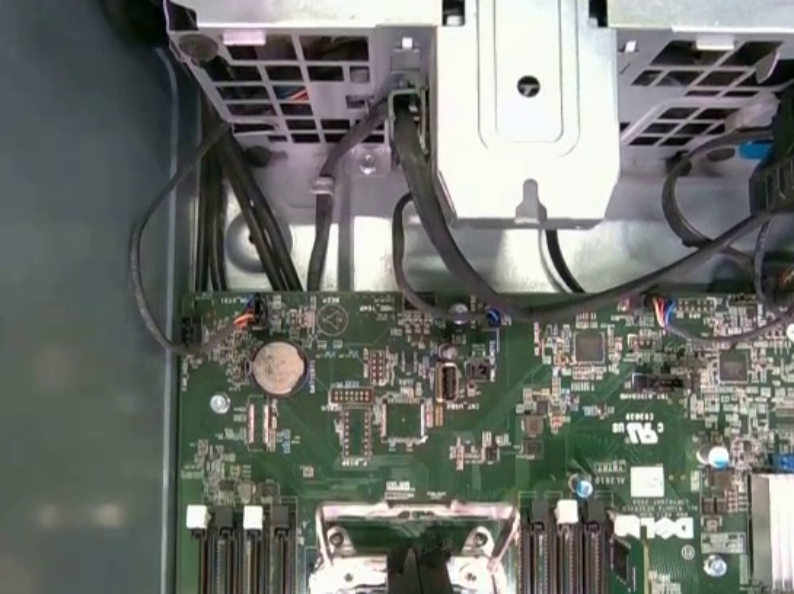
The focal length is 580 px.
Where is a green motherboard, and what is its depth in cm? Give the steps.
Location: (580, 456)
Edges: (179, 473), (776, 486)
Size in the image = √((776 - 179)² + (486 - 473)²) = 597 px
Physical size ≈ 23.3 cm
Distance from the camera = focal length · physical size / size in the image = 580 · 23.3 / 597 = 22.6 cm
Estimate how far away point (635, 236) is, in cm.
24.8
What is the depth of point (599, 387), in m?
0.231
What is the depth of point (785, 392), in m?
0.231
